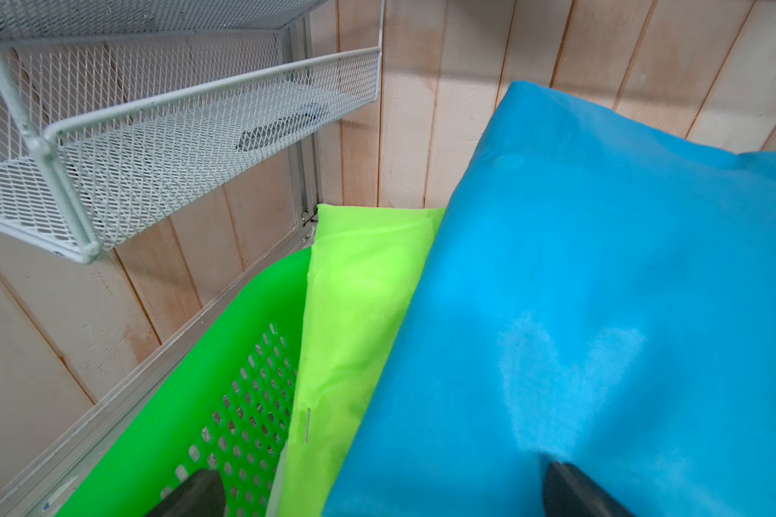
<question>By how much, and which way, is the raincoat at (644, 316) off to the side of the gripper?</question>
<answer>The horizontal offset in the image from the tool tip to the raincoat at (644, 316) is 79 mm right.</answer>
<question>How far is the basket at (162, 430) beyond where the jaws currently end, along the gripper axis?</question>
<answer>Along the tool axis, the basket at (162, 430) sits beyond the tool tip by 19 mm.</answer>
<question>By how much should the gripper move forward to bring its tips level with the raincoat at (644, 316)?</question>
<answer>For the fingertips to be even with the raincoat at (644, 316), the arm must advance 26 mm.</answer>
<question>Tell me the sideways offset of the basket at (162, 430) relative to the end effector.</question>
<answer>I need to move sideways to line up with the basket at (162, 430), and the move is 76 mm left.</answer>
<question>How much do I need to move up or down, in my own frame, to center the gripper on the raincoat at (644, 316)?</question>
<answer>The vertical component of the raincoat at (644, 316)'s offset from the gripper axis, in the wrist image, is 32 mm up.</answer>
